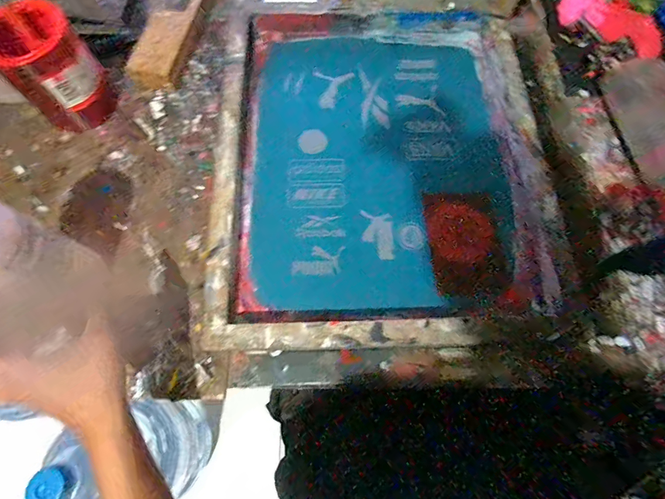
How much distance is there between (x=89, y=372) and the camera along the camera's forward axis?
0.337 m

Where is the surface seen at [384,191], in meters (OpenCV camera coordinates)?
(0.075, -0.086, 0.545)

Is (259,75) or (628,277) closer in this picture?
(628,277)

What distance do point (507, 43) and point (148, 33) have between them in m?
0.585

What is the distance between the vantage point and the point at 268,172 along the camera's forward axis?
0.554m

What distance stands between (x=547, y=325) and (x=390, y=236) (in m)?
0.227

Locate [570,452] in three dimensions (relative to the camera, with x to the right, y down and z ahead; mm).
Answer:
(268, 226, 447)

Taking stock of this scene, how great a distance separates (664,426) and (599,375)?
76mm

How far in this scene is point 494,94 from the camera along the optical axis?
0.579 metres

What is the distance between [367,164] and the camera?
551mm

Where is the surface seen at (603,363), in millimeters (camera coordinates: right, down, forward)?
(332, 138, 479)

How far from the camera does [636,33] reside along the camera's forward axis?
0.653 m

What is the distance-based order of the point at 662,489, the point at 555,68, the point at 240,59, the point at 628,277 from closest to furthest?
the point at 662,489
the point at 628,277
the point at 240,59
the point at 555,68

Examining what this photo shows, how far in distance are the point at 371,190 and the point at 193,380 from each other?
34.1 centimetres

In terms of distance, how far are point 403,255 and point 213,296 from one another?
253 millimetres

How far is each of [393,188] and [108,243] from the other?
1.317 ft

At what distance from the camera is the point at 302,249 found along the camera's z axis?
52.1 cm

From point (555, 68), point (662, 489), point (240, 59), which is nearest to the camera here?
point (662, 489)

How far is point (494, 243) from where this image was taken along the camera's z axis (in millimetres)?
526

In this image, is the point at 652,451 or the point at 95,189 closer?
the point at 652,451

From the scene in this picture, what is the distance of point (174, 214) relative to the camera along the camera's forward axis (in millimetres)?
530

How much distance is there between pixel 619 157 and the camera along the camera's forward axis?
576mm

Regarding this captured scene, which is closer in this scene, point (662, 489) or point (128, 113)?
point (662, 489)
